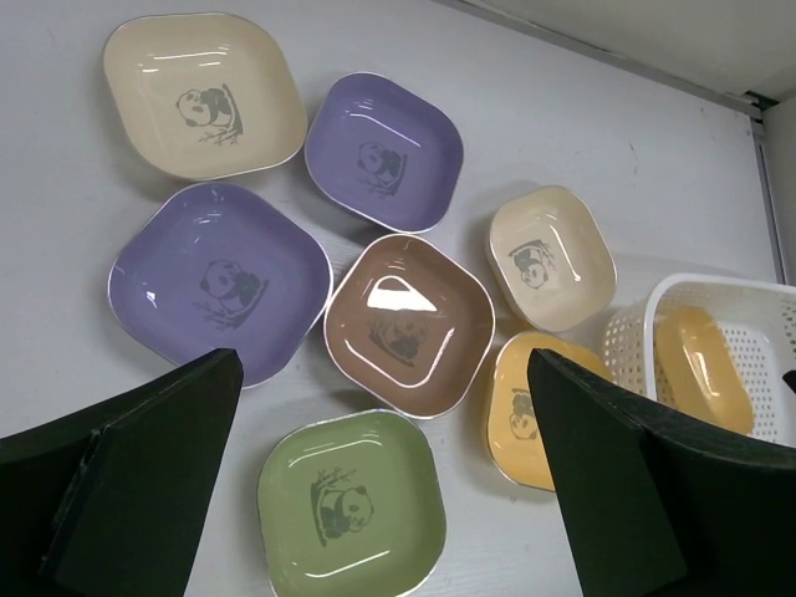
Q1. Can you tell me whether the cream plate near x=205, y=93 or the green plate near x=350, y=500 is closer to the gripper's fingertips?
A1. The green plate.

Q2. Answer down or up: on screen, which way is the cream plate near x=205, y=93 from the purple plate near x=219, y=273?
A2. Up.

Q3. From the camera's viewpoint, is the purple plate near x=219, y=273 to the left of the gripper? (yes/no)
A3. Yes.

